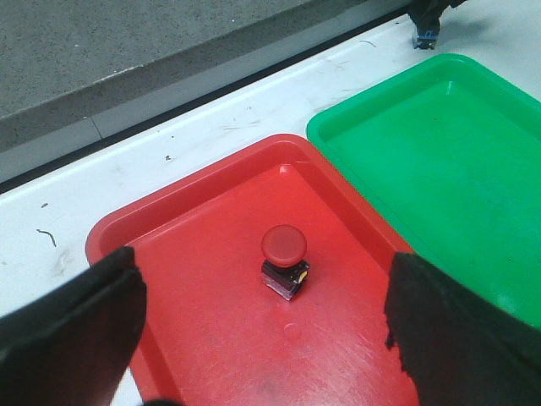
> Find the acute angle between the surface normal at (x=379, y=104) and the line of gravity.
72°
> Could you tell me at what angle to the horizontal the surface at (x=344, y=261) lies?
0°
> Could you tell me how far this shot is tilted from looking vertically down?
35°
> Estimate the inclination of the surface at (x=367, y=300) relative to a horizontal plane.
1°
